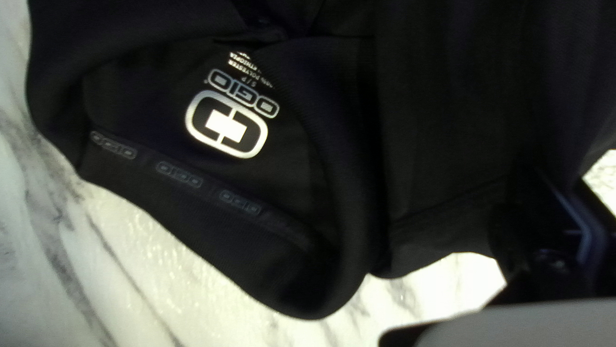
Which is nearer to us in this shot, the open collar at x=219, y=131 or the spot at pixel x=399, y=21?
the spot at pixel x=399, y=21
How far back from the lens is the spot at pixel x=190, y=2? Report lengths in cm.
It's about 19.9 centimeters away.
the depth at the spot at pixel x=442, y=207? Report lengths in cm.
Somewhere near 17.8 centimeters.
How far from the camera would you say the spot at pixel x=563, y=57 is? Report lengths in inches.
5.3 inches or so.
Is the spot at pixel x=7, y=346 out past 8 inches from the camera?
Yep
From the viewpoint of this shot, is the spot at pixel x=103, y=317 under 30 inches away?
Yep
